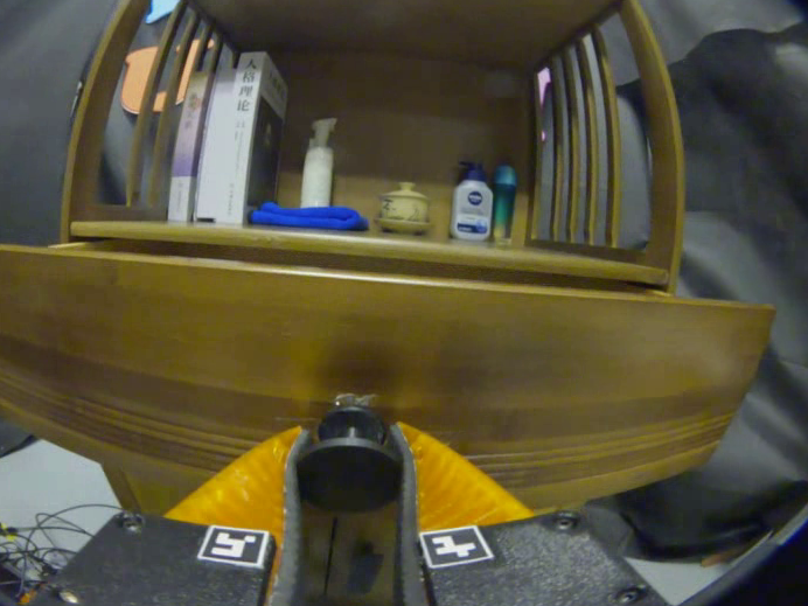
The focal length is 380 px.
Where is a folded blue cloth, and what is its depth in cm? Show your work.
Pixel: (308, 216)
Endpoints: (250, 213), (368, 220)
Span in pixels = sqrt((368 - 250)**2 + (220 - 213)**2) = 118 px
True span ~ 14.6 cm
Distance from the camera = focal length * true span / span in pixels = 380 * 14.6 / 118 = 47.0 cm
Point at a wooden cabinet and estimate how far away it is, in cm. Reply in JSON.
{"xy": [371, 90], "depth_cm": 55.0}
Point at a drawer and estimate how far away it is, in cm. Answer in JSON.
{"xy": [359, 359], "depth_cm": 13.2}
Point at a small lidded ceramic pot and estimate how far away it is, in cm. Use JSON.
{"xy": [403, 207], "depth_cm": 50.7}
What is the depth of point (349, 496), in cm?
10.1
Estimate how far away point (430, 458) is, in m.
0.110
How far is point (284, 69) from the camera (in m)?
0.544
